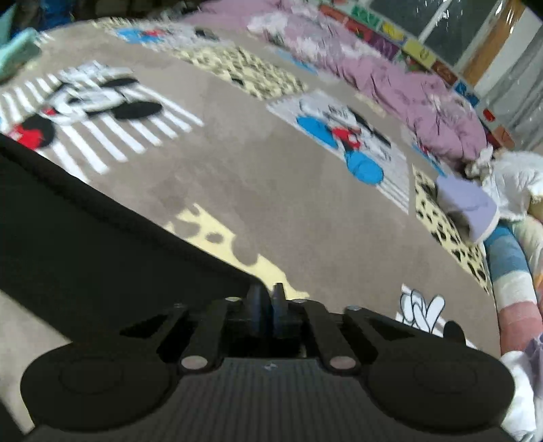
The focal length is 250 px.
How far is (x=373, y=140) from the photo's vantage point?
1.703 ft

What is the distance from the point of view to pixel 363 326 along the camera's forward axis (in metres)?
0.075

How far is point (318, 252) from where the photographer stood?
0.768 ft

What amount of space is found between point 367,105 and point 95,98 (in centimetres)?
82.8

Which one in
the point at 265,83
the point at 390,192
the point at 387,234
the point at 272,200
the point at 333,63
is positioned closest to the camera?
the point at 272,200

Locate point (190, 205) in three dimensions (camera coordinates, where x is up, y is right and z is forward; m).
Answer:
(0.020, -0.065, 0.206)

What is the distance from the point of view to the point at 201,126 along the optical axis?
0.277m

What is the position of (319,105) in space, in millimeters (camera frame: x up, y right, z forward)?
(280, 115, 513)

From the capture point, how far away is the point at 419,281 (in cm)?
27.7

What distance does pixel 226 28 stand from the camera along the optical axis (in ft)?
2.625

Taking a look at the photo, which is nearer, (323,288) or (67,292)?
(67,292)

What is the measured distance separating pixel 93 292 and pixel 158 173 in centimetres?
12.4

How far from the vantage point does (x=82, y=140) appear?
0.629ft

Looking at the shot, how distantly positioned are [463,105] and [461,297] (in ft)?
3.419

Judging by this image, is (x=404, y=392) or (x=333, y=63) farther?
(x=333, y=63)

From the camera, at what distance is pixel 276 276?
0.200 m

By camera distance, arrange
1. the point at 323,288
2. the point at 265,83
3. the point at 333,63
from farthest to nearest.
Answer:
the point at 333,63 → the point at 265,83 → the point at 323,288

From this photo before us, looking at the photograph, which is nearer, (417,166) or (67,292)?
(67,292)

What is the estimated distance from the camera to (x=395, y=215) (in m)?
0.347

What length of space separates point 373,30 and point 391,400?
59.42 inches

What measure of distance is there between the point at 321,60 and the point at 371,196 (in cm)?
83.3

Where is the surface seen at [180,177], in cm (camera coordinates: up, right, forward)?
(4.7, -8.1, 21.8)

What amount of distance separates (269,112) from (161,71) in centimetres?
20.6
